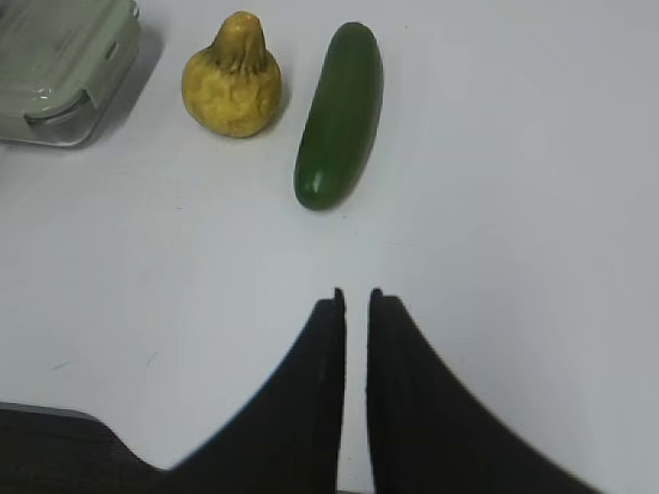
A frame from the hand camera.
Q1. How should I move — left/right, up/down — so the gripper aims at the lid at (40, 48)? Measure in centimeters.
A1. left: 21.5; up: 0.5

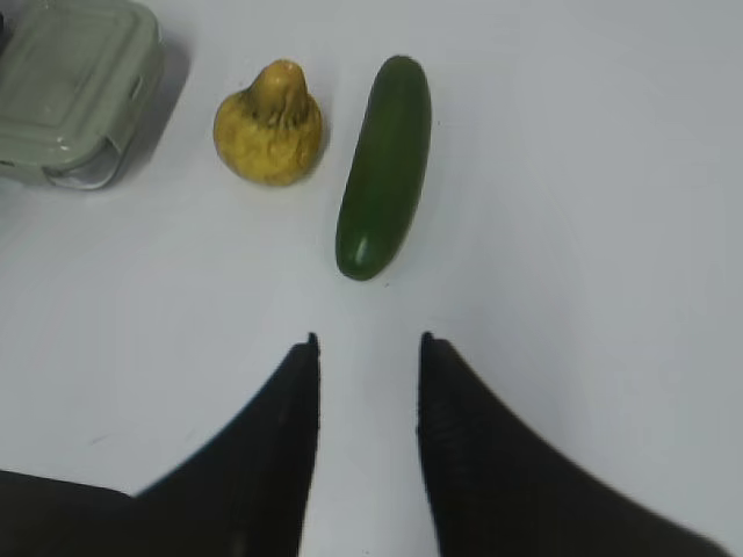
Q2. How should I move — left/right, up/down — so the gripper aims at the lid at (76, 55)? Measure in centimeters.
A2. left: 18.4; up: 3.9

